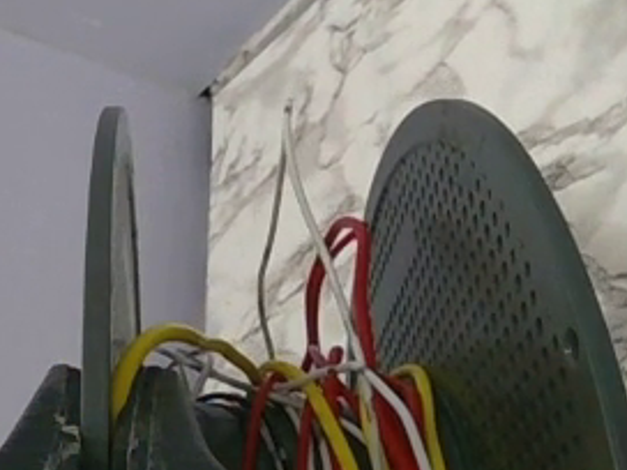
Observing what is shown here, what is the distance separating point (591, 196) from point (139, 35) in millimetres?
426

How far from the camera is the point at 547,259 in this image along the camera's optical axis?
0.145m

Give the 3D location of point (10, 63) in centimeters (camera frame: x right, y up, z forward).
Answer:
(-22.9, 13.0, 73.1)

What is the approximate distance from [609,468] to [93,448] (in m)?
0.066

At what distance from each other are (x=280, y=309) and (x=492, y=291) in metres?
0.455

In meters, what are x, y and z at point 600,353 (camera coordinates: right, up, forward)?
(0.037, -0.016, 0.138)

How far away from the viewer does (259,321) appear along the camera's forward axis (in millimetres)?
628

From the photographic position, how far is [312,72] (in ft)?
2.149

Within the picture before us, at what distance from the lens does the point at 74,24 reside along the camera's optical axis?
74.0 centimetres

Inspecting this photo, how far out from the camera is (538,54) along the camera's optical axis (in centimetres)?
48.5

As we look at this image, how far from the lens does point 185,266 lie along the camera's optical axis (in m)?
0.749

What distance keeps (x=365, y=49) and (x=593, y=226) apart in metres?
0.224

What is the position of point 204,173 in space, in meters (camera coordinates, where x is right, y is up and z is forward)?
(-0.090, 0.049, 0.799)

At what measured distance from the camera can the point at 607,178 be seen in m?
0.432

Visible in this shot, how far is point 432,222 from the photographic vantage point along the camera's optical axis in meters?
0.181

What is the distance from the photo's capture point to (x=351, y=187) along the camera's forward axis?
0.582 metres

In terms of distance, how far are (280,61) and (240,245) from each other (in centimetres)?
13.1
